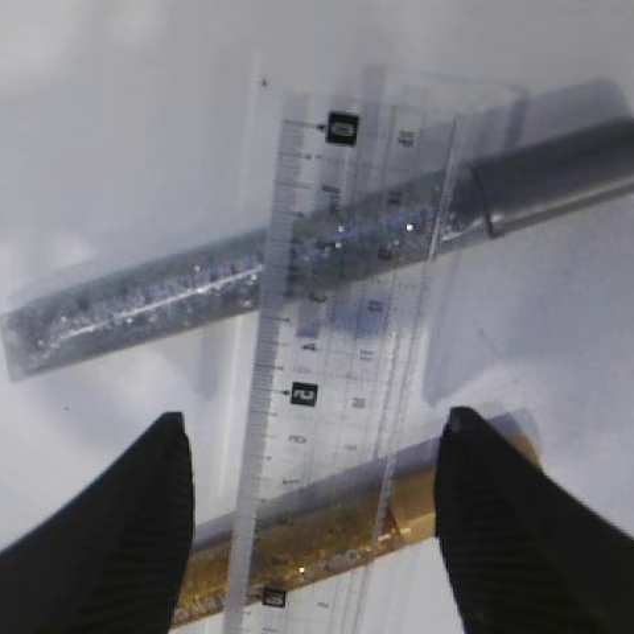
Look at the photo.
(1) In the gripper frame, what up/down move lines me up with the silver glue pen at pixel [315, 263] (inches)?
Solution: 1.1 up
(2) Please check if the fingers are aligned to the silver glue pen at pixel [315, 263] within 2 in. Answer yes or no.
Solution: yes
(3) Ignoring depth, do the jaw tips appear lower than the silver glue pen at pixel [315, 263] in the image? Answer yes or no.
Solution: yes
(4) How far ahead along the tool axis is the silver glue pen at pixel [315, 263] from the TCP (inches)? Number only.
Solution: 0.4
